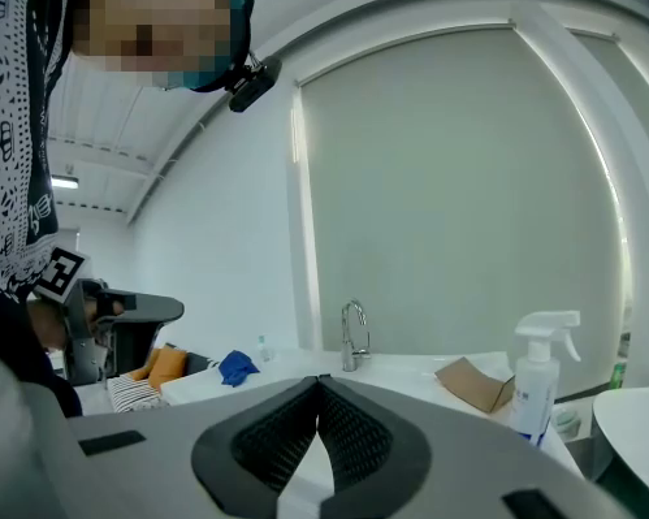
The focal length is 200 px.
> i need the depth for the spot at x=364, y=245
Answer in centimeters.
About 89.1cm
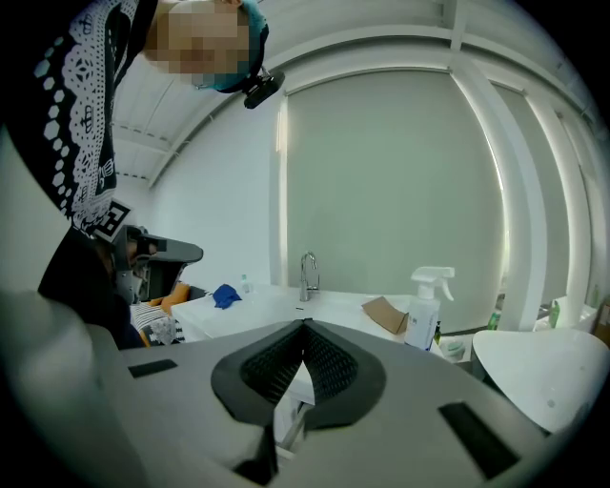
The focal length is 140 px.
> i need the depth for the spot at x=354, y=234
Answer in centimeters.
About 83.3cm
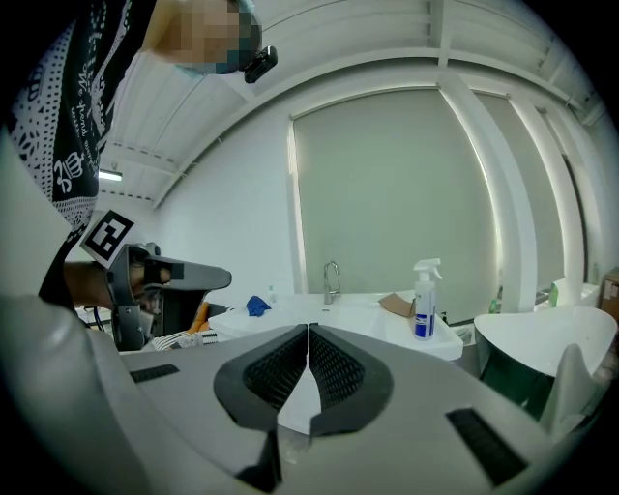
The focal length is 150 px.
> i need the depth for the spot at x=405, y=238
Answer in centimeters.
About 88.1cm
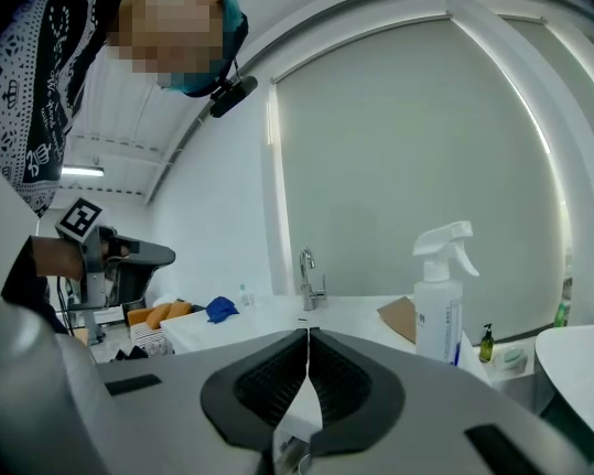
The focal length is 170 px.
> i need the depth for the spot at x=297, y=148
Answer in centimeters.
About 103.0cm
